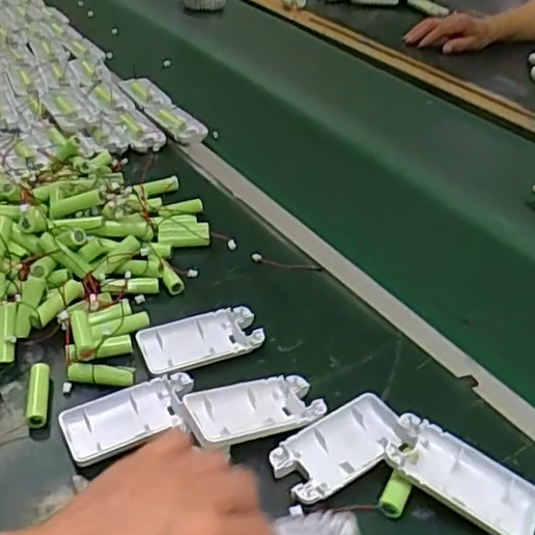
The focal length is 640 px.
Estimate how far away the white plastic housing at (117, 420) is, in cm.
43.7
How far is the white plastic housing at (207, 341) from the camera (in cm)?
49.2
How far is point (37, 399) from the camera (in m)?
0.442
